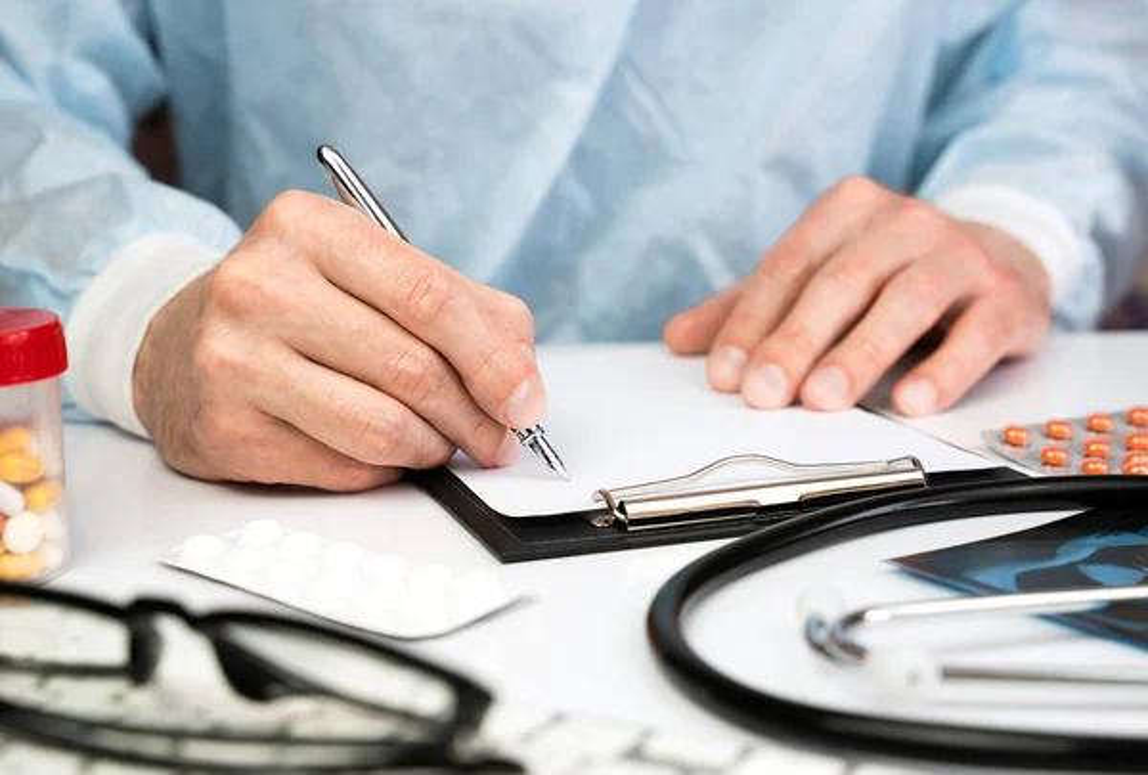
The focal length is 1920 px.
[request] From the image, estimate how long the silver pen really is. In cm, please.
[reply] About 13.8 centimeters
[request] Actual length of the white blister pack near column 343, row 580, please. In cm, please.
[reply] About 9.5 centimeters
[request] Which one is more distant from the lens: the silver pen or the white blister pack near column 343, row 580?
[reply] The silver pen
